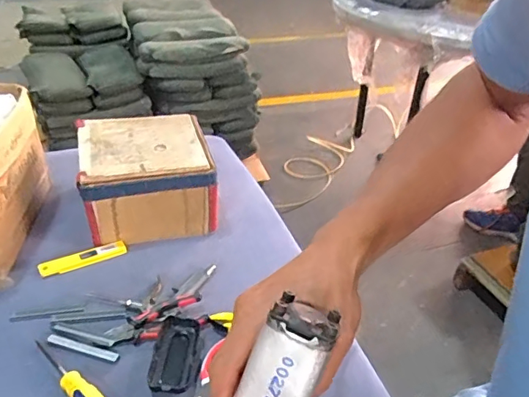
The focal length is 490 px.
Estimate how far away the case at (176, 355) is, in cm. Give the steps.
Edge pixels: (187, 317), (167, 393)
Real span ≈ 10.0 cm
Apparent span = √((187 − 167)² + (393 − 317)²) = 79 px
Distance from the camera = focal length × real span / apparent span = 490 × 10.0 / 79 = 62.0 cm
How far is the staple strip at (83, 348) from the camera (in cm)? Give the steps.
Edge pixels: (46, 337), (118, 359)
Real span ≈ 9.8 cm
Apparent span = √((118 − 46)² + (359 − 337)²) = 75 px
Distance from the camera = focal length × real span / apparent span = 490 × 9.8 / 75 = 64.0 cm
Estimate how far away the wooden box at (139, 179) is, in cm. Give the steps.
Edge pixels: (76, 181), (217, 182)
Real span ≈ 24.9 cm
Apparent span = √((217 − 76)² + (182 − 181)²) = 141 px
Distance from the camera = focal length × real span / apparent span = 490 × 24.9 / 141 = 86.5 cm
